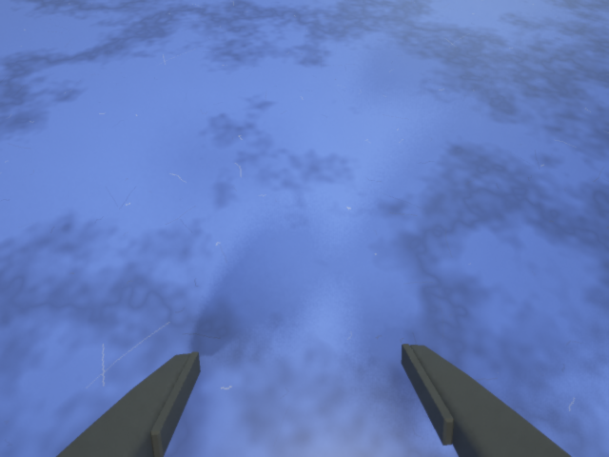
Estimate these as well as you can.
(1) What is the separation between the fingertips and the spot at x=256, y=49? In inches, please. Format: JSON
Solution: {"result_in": 8.3}
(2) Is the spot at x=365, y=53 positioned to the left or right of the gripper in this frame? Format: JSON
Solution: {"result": "right"}
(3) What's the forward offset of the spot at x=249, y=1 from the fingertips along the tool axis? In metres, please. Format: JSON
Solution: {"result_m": 0.221}
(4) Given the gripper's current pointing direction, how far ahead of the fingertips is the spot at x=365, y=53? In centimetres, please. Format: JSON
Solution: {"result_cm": 15.6}
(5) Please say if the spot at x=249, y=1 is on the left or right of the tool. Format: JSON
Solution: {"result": "left"}
